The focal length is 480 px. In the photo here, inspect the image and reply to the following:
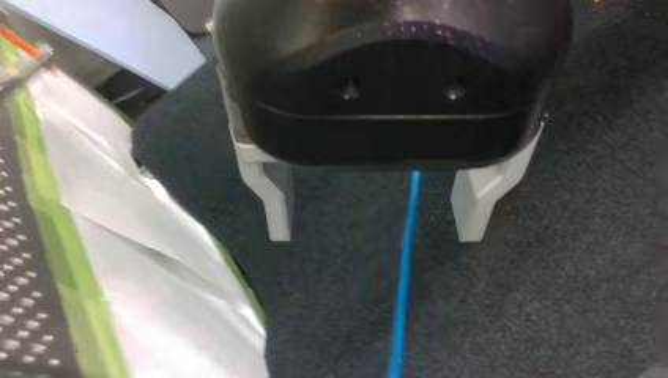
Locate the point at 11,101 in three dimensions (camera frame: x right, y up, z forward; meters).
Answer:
(-0.370, 0.116, 0.541)

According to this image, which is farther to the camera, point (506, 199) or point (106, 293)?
point (506, 199)

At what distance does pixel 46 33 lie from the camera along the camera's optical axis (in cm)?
78.3

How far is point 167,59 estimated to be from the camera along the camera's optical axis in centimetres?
103.6

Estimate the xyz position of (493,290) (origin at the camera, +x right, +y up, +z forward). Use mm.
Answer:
(197, -111, 613)

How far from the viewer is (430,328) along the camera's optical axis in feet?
2.036

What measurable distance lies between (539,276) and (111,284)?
19.37 inches

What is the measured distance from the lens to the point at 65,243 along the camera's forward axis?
0.439 m

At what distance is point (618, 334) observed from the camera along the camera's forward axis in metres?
0.567

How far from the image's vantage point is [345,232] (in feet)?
2.630

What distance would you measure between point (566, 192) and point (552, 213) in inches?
1.29

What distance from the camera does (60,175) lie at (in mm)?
529

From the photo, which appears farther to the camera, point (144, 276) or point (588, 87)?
point (588, 87)

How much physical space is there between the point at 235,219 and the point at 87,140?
0.959 feet

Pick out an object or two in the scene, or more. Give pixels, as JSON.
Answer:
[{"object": "blue cable", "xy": [405, 266]}]

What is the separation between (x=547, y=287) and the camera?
599 mm

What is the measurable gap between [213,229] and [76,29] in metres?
0.396
